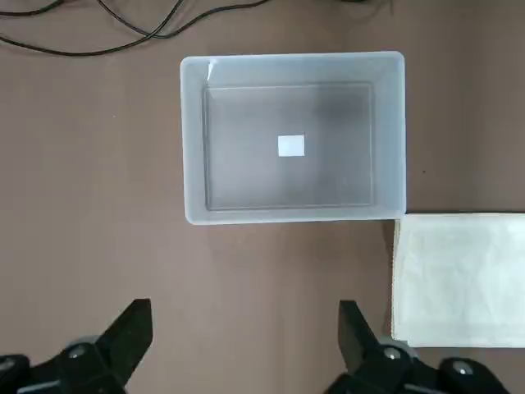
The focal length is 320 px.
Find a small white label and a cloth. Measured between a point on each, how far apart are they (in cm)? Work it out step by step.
Small white label: at (290, 145), depth ≈ 56.2 cm
Cloth: at (458, 286), depth ≈ 56.3 cm
Gap across the image ≈ 39.0 cm
Depth gap = 56.3 − 56.2 = 0.1 cm
Distance = √(gap across the image² + depth gap²) = √(39.0² + 0.1²) = 39.0 cm
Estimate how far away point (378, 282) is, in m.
0.570
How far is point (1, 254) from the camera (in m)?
0.568
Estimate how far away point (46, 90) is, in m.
0.555
